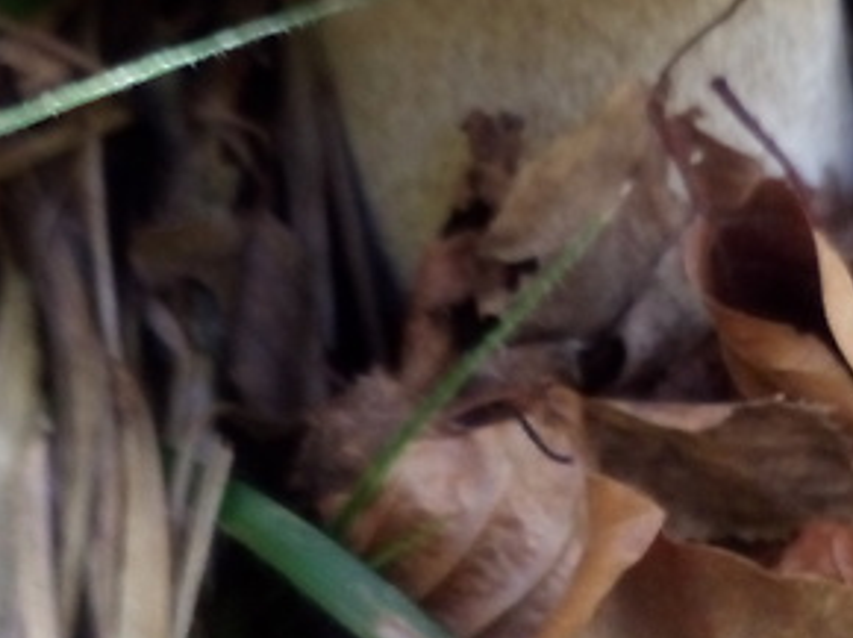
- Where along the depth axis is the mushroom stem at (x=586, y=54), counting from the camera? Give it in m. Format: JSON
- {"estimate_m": 0.298}
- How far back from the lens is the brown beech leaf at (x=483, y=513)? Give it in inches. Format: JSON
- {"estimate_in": 10.5}
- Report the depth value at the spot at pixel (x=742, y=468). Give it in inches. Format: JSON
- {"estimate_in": 10.6}
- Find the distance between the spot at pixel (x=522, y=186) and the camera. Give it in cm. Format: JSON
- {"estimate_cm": 28.9}
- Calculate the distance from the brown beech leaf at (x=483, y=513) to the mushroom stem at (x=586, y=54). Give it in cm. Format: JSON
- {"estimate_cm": 5.8}
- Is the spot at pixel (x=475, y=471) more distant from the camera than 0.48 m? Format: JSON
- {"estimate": false}
